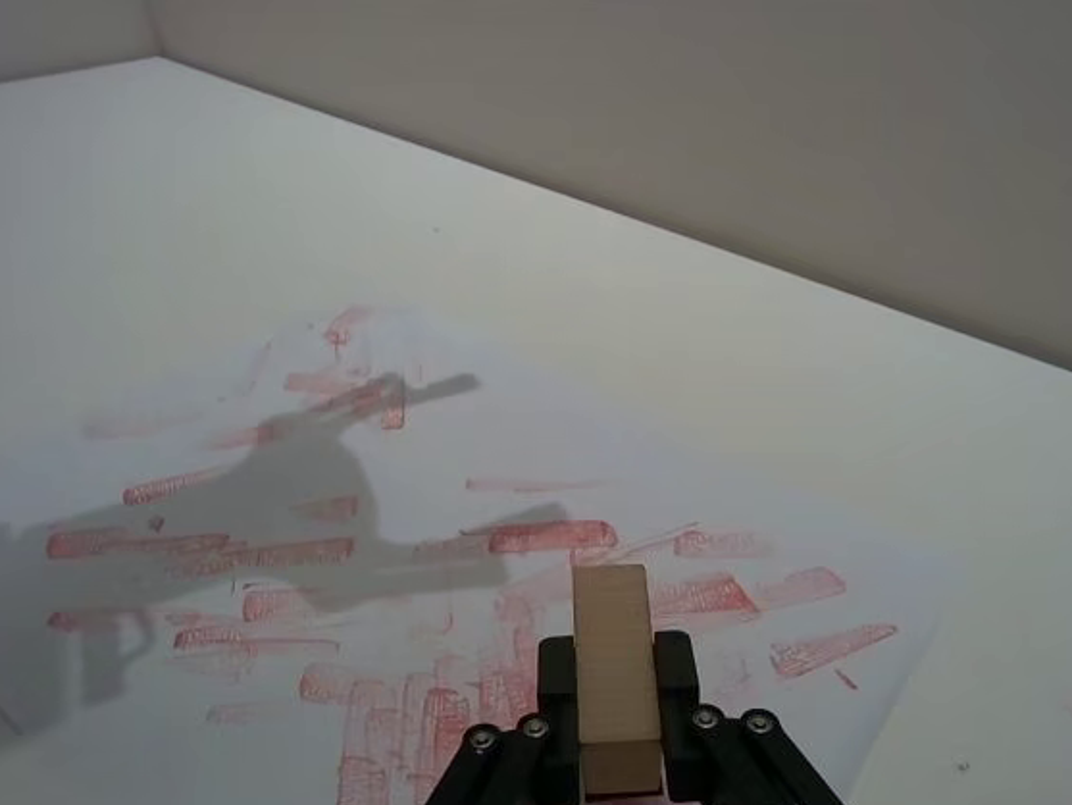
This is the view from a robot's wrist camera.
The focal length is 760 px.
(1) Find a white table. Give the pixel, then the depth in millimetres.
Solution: 214,174, 475mm
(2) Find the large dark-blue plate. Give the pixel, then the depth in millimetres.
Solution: Can't see any large dark-blue plate
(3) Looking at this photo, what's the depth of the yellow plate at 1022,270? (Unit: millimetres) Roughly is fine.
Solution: No yellow plate in view
